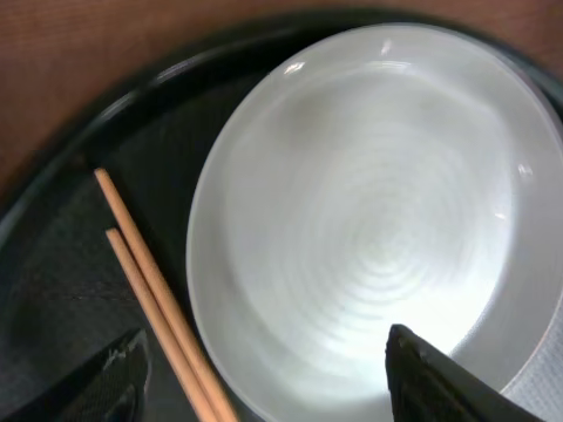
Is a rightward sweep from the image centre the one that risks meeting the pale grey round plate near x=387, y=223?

yes

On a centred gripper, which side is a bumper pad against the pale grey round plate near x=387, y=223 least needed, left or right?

left

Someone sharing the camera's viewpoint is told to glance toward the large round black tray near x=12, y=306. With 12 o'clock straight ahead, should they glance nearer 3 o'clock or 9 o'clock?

9 o'clock

